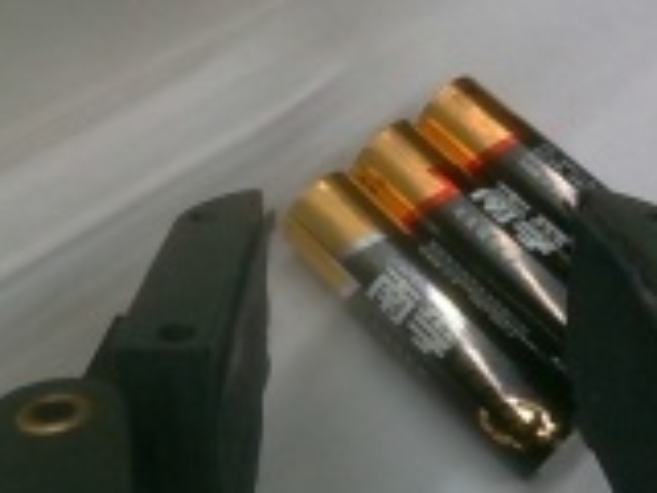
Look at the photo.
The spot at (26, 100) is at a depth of 14.9 cm.
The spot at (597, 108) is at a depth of 15.8 cm.
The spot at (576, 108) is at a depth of 15.8 cm.
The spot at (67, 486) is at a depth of 6.3 cm.
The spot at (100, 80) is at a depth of 15.2 cm.
